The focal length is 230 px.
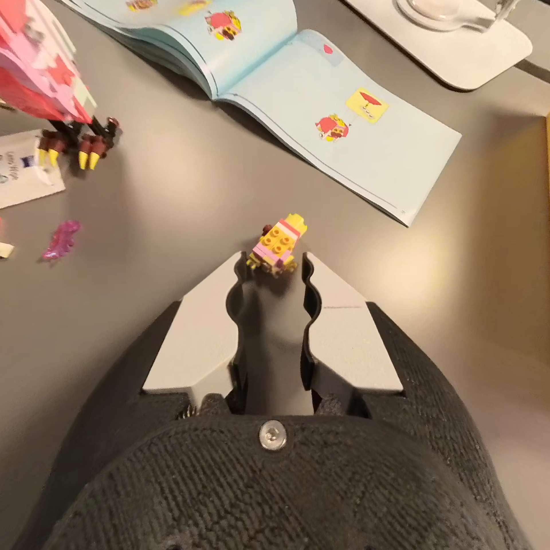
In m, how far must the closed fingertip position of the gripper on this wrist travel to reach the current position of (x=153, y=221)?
0.085

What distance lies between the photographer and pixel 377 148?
199 millimetres

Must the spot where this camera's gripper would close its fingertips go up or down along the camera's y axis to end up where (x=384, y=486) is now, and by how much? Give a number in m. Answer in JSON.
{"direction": "down", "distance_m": 0.053}

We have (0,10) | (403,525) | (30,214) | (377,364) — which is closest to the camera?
(403,525)

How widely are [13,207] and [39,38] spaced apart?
9.6 cm

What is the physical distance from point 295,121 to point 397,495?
224 millimetres

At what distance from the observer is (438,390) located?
0.204 ft

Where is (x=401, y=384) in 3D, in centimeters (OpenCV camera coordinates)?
(3.5, 3.0, 6.4)

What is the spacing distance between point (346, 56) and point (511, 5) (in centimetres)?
20.0

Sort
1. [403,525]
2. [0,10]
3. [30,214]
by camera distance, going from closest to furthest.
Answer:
[403,525] → [0,10] → [30,214]

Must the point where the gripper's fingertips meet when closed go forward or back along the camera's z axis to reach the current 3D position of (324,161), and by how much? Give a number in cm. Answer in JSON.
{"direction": "forward", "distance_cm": 3.4}

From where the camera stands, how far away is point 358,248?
0.168 m

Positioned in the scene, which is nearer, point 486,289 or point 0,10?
point 0,10

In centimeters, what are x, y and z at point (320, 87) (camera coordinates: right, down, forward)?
(4.1, -16.9, 20.7)

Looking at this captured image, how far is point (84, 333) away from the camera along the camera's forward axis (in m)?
0.131

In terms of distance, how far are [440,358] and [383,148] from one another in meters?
0.172

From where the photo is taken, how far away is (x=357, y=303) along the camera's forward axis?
0.304ft

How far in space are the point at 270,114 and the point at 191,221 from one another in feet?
0.360

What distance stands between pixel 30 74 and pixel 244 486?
0.600ft

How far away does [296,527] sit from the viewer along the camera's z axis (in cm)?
3.9

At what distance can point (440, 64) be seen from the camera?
241mm

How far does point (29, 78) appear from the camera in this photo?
0.107 metres

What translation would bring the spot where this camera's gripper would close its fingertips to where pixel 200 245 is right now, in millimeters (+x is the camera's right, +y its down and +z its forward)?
(-50, -6, 2)

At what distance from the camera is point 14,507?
0.106 meters

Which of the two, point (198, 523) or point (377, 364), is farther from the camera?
point (377, 364)

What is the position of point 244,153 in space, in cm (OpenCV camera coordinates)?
(-2.4, -9.6, 18.3)

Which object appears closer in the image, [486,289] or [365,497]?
[365,497]
